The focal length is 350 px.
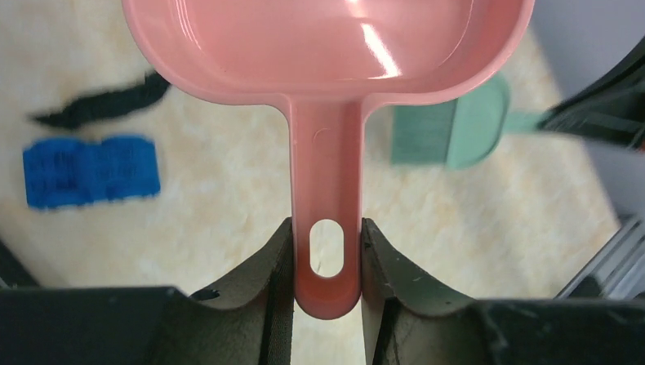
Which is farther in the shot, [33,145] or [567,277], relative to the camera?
[567,277]

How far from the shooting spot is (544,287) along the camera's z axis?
53.5cm

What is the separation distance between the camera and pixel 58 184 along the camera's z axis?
0.28 m

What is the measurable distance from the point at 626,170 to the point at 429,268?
0.52 m

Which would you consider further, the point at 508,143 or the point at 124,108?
the point at 508,143

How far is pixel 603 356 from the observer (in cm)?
3.0

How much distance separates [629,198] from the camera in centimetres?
68.1

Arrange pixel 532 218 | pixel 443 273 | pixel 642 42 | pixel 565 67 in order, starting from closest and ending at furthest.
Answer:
pixel 642 42 < pixel 443 273 < pixel 532 218 < pixel 565 67

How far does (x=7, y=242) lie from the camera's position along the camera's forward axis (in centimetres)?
28.1

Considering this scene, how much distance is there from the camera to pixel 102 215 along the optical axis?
31.1 cm

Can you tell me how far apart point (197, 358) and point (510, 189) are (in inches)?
23.23

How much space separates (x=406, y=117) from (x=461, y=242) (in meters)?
0.21

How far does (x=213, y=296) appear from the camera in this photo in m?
0.07

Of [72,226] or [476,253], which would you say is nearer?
[72,226]

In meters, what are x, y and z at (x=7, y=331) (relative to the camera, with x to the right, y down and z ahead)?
(-0.028, 0.013, 0.032)

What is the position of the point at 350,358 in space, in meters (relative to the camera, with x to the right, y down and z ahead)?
(0.031, 0.192, 0.382)

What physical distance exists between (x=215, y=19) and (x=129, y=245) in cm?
24.7

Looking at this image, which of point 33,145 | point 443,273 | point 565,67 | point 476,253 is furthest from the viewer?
point 565,67

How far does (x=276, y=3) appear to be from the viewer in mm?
140

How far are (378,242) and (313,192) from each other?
0.100 ft

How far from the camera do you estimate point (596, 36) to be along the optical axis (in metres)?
0.63

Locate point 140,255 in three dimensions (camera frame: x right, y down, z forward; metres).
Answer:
(-0.163, 0.066, 0.318)
